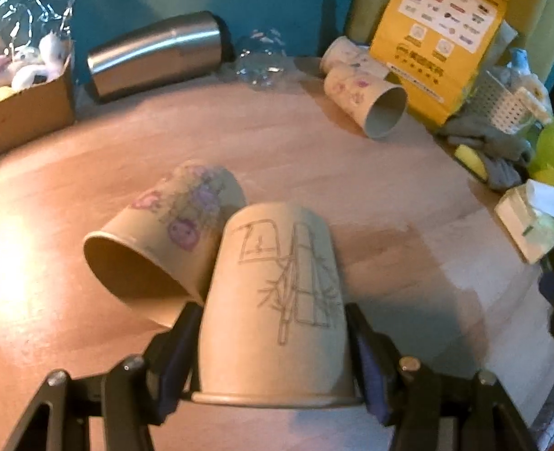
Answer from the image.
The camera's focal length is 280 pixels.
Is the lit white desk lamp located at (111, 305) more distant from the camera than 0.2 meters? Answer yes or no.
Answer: I can't tell, because I don't see any lit white desk lamp.
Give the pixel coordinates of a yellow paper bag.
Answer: (439, 32)
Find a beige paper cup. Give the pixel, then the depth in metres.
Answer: (275, 299), 0.091 meters
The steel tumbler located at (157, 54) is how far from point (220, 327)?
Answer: Around 0.291 meters.
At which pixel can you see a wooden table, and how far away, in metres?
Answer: (316, 163), 0.257 meters
